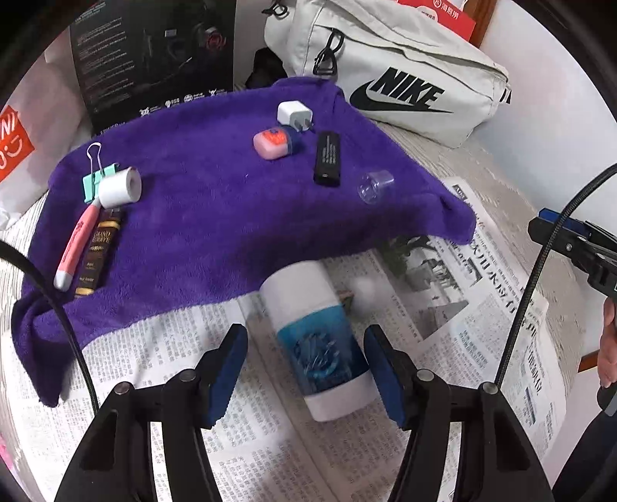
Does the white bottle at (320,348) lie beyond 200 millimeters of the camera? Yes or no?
No.
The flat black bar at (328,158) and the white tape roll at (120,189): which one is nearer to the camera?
The white tape roll.
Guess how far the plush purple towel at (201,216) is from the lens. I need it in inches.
Approx. 6.2 inches.
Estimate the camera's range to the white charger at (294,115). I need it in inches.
Approx. 8.0 inches.
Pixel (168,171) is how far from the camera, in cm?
Approx. 17.7 centimeters.
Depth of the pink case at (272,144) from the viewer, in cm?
Approx. 18.0 centimeters.
